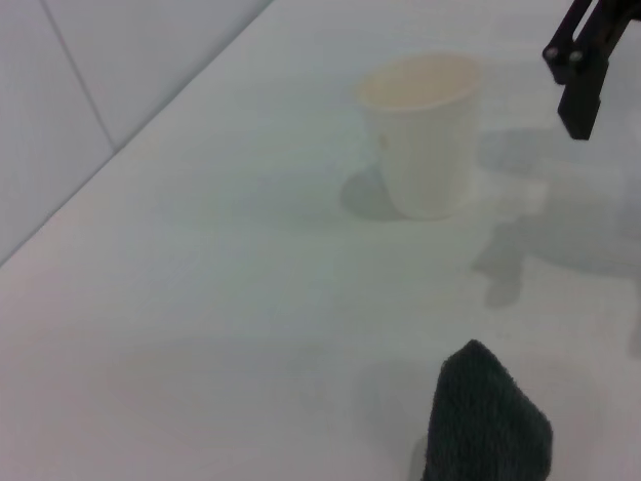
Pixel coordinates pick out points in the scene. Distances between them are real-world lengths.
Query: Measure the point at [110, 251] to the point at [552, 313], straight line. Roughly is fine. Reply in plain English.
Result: roughly 282 mm
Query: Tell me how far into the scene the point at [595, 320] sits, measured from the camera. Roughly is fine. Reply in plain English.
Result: It's 299 mm away.
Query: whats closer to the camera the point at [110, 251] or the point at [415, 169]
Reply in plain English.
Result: The point at [415, 169] is closest.
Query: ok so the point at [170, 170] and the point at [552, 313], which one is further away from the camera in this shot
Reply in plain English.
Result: The point at [170, 170] is further away.
